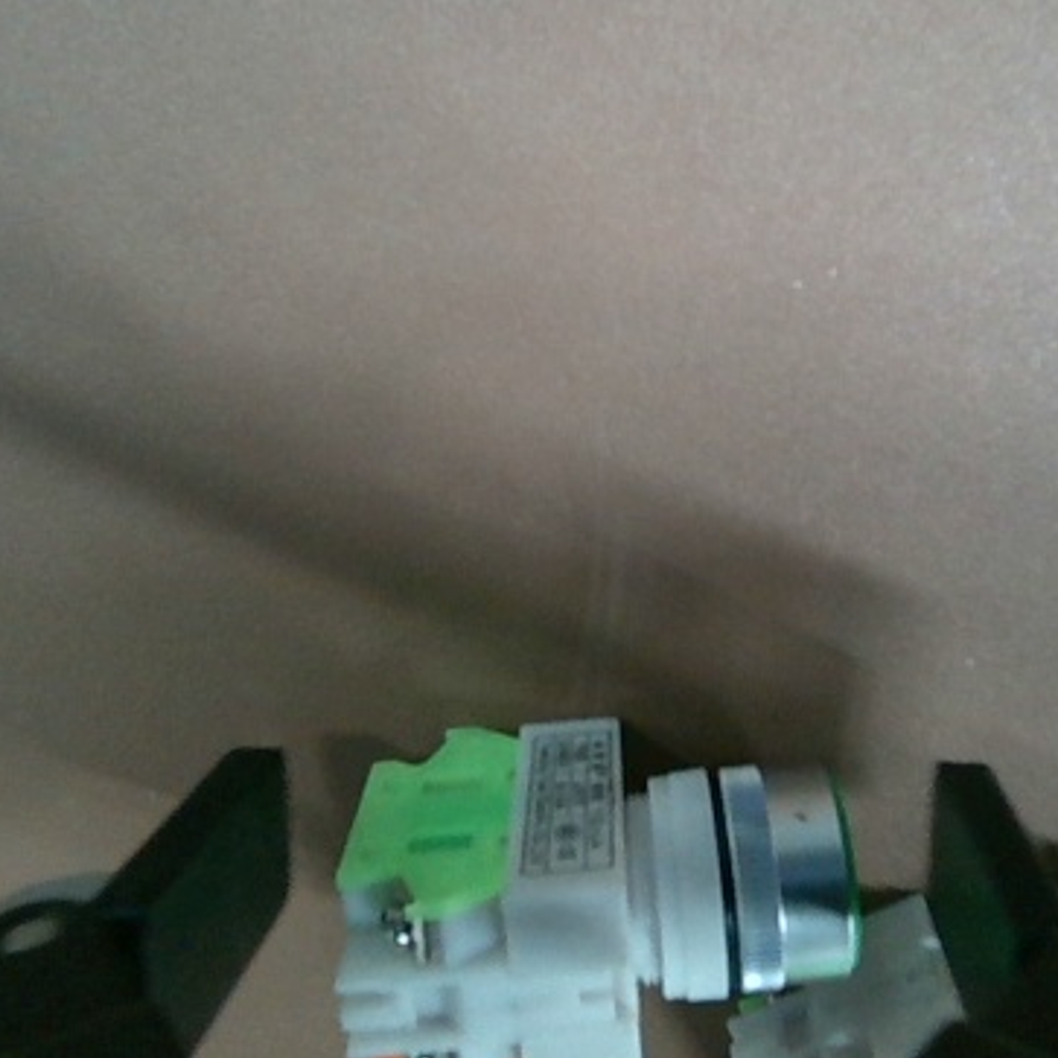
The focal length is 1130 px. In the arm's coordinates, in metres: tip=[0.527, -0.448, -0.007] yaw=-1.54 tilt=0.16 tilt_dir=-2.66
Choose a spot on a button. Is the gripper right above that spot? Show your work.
Button: at (587, 890)
Going straight down, the gripper lands at: (611, 830)
Error right in the picture ~ -0.002 m
Error up in the picture ~ 0.017 m (measured parallel to the ground, though from here the point appears below the landing spot)
Picture right, in the arm's axes = (cos(yaw), sin(yaw)) = (cos(-1.54), sin(-1.54)) = (0.031, -1.000)
Picture up, in the arm's axes = (-sin(yaw), cos(yaw)) = (1.000, 0.031)
Move = error right * picture right + error up * picture up = -0.002 * (0.031, -1.000) + 0.017 * (1.000, 0.031) = (0.017, 0.003) m
Target = tip + move = (0.527, -0.448) + (0.017, 0.003) = (0.544, -0.445) m
Length of the move = sqrt(0.017**2 + 0.003**2) = 0.017 m
Lined up (within 0.02 m)? 0.017 < 0.02, so yes
